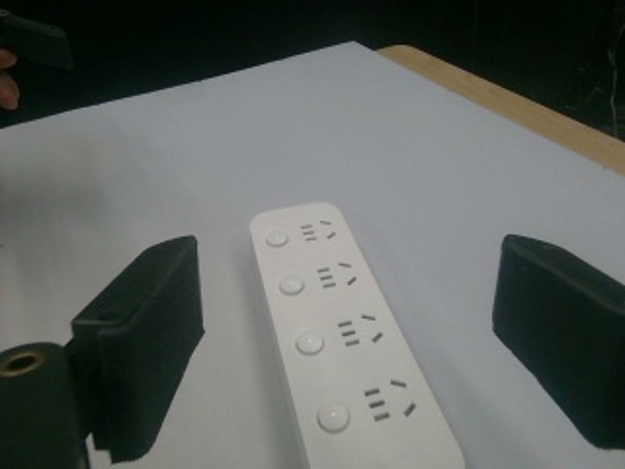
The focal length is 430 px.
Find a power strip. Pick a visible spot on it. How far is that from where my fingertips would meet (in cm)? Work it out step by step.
Where the fingertips would meet: at (335, 259), depth ≈ 11.2 cm
Power strip: at (342, 342), depth ≈ 22.9 cm
Forward = object depth - fingertip depth = 22.9 - 11.2 = 11.7 cm
Right of the fingertips ≈ 1.3 cm
Down from the fingertips ≈ 5.2 cm
Total distance = √(forward² + right² + down²) = √(11.7² + 1.3² + 5.2²) = 12.9 cm
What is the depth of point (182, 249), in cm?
8.7
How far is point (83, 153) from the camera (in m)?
0.425
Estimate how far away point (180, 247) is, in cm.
8.8
